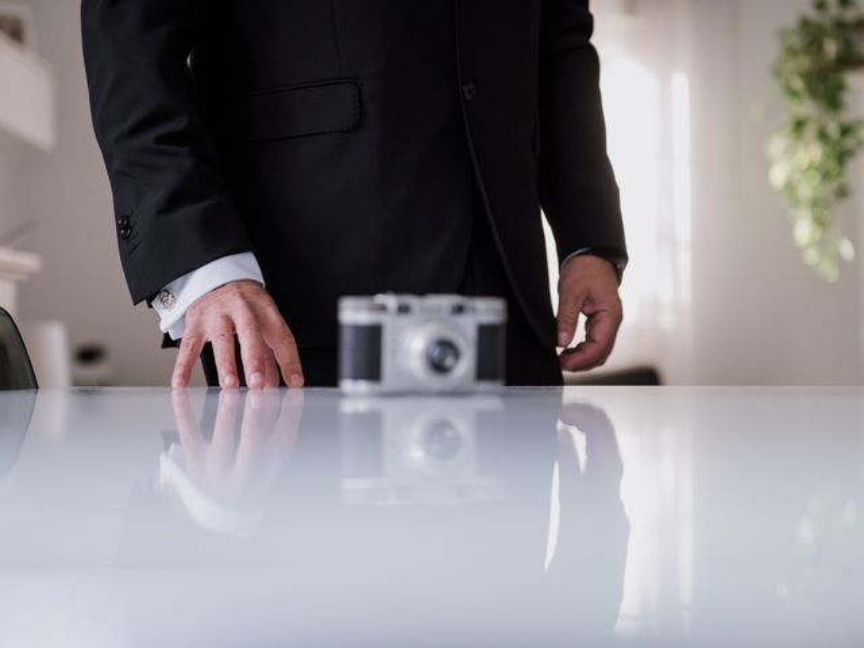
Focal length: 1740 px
How long is the vintage film camera from one end to the other, in meters? Number only.
0.12
distance from camera to the white dress shirt cuff, in meters? Number only.
1.58
What is the longest measurement of the suit jacket pocket flap, in meters? Number only.
0.13
Which is closer: the suit jacket pocket flap, the vintage film camera?
vintage film camera
